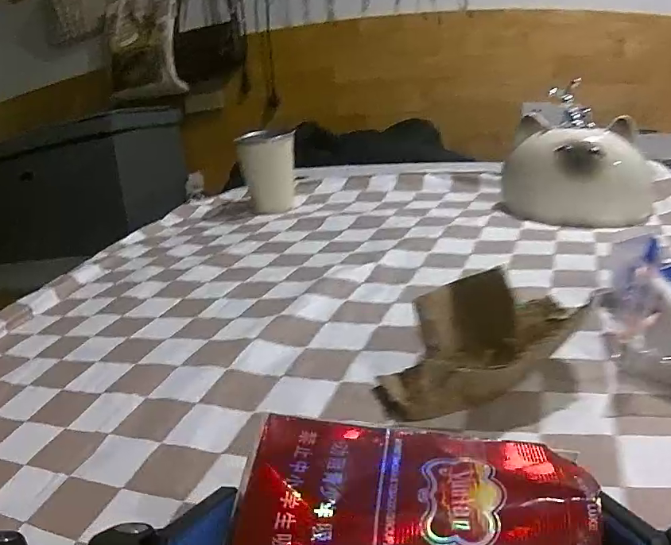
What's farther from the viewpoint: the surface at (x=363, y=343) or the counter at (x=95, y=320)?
counter at (x=95, y=320)
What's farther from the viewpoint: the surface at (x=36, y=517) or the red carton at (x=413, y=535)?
surface at (x=36, y=517)
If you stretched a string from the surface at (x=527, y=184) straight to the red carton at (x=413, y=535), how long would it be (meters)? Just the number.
0.559
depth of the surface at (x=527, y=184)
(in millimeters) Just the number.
616
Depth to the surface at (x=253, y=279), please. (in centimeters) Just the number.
53.9
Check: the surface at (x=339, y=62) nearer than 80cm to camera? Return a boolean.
false
